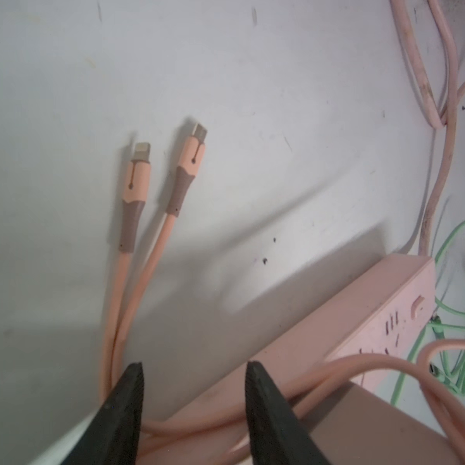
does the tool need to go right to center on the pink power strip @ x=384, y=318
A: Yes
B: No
A
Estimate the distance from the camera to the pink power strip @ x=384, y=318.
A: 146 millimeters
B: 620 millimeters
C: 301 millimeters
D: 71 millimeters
A
